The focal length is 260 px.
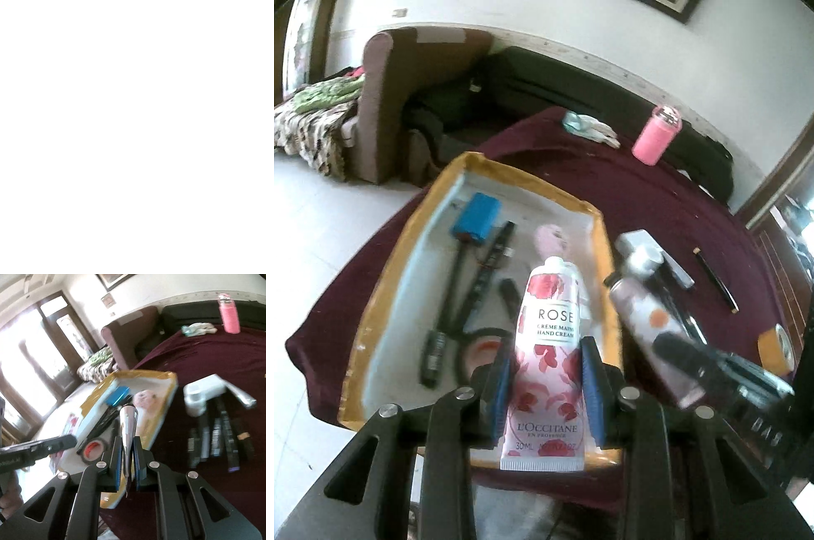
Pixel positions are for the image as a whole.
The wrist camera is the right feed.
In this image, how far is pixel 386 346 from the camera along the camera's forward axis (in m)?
0.144

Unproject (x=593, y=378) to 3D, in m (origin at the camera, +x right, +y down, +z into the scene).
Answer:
(0.017, 0.038, 0.082)

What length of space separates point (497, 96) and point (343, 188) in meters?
1.046

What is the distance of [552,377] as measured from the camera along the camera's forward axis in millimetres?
98

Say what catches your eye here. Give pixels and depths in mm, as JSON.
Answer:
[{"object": "box", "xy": [394, 266], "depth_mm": 155}, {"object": "rose hand cream tube", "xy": [549, 353], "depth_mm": 101}]

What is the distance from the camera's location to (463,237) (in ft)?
0.753

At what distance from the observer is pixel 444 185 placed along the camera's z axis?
220mm

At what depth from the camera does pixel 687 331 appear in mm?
273

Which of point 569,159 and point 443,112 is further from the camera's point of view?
point 443,112

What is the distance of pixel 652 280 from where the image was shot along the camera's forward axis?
31.7cm

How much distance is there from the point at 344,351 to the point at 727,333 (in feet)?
1.605

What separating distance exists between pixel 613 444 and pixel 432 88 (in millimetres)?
1538

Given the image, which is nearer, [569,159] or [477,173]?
[477,173]

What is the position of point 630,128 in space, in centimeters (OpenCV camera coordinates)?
(52.7, -88.1, 134.2)

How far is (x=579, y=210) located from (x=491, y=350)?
0.207 m

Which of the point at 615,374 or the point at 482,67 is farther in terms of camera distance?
the point at 482,67

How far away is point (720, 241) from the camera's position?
1.731 feet

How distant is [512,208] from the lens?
29.4 centimetres
